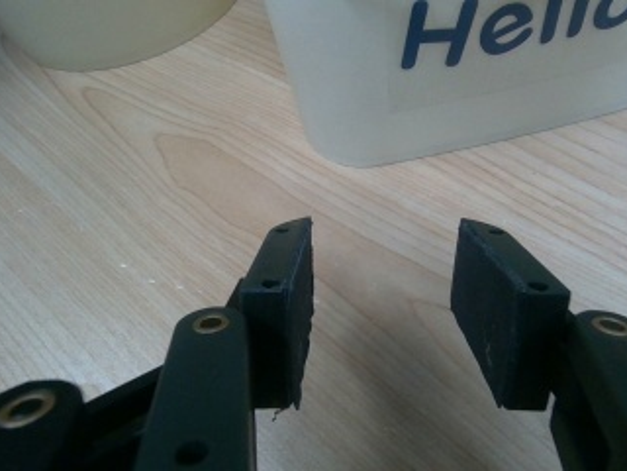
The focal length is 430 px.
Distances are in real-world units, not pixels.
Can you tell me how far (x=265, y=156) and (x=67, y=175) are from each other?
84mm

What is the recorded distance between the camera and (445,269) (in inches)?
5.09

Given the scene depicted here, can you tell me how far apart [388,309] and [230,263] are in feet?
0.181

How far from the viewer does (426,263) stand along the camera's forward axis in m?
0.132

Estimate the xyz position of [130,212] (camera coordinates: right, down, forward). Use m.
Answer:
(-0.069, -0.009, 0.165)

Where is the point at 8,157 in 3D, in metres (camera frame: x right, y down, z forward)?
(-0.133, -0.034, 0.196)

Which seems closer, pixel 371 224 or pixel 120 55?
pixel 371 224

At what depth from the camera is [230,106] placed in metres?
0.189

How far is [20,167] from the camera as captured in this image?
0.190 m

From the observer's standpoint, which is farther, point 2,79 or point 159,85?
point 2,79

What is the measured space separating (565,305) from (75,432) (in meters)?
0.073

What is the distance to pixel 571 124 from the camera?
151mm

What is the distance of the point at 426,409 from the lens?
0.109 metres

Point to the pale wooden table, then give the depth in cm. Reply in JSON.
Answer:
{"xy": [75, 197], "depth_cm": 17.5}

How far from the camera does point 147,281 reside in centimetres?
14.7

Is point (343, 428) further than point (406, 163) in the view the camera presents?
No

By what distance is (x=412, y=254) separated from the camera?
13.4cm

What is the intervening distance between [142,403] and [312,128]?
111 millimetres
